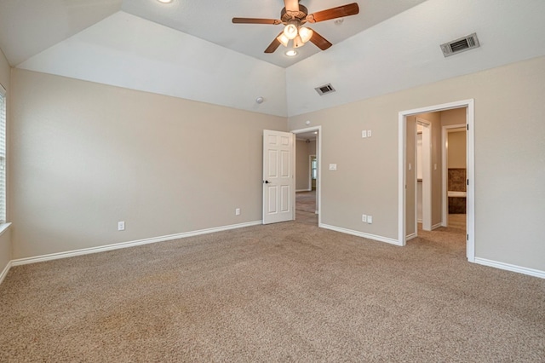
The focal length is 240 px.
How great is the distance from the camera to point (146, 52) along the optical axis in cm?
332

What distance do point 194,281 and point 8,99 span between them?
3.10 meters

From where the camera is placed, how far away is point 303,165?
12.6m

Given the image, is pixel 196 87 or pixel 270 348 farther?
pixel 196 87

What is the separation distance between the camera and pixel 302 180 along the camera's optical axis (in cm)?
1259

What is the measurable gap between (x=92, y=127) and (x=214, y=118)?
191 centimetres

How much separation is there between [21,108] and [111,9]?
1687mm

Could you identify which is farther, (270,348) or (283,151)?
(283,151)

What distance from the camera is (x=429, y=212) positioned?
4852 millimetres

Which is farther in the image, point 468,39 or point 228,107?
point 228,107

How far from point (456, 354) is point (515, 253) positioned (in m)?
2.15

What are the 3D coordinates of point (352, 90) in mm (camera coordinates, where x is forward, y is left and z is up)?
(4203, -1390, 1584)

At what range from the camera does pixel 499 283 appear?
2.56 metres

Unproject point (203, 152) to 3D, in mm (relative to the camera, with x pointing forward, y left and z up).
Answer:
(4484, 1277, 547)

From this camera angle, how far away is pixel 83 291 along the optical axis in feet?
7.79

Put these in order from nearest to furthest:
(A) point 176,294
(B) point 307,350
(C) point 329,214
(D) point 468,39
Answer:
(B) point 307,350
(A) point 176,294
(D) point 468,39
(C) point 329,214

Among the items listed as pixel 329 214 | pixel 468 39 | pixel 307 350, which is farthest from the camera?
pixel 329 214

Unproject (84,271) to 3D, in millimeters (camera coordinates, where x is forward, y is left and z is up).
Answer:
(2850, 2223, -1064)

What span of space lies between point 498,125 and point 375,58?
1.77m

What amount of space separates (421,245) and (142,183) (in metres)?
4.56

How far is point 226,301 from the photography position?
7.24 feet

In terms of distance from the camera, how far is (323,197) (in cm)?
500

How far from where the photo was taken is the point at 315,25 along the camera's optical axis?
3137mm
